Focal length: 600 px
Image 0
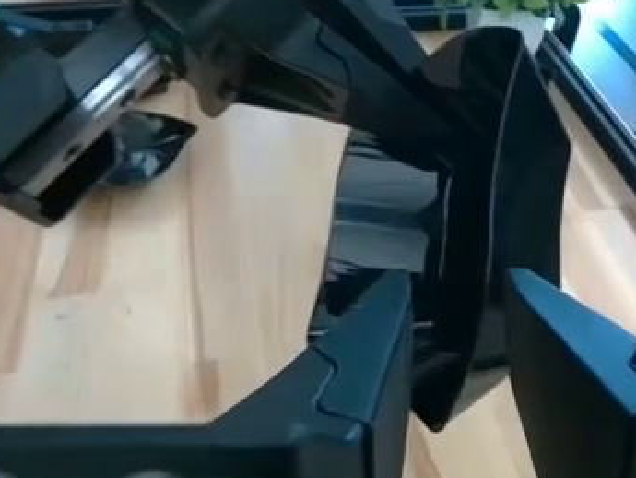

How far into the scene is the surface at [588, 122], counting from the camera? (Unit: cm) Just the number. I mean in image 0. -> 51.3
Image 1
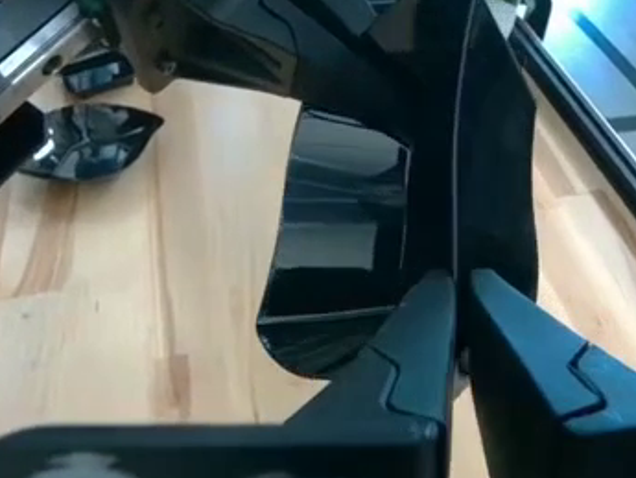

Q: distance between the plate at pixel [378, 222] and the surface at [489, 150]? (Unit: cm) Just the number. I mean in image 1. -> 3.3
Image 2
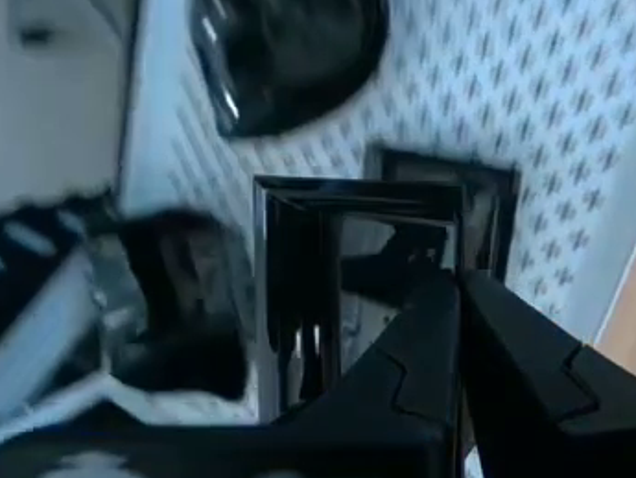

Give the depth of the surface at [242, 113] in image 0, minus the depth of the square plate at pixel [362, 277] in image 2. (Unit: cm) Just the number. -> 40.1
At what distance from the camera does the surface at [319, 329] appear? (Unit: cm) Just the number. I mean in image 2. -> 14.1
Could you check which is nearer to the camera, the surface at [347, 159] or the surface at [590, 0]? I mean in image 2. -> surface at [590, 0]
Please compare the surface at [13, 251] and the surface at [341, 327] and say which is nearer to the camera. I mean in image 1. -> surface at [341, 327]
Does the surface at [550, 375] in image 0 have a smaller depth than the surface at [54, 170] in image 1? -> Yes.
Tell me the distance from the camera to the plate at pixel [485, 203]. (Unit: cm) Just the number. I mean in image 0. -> 13.9
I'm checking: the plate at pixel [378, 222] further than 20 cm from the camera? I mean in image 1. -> No.
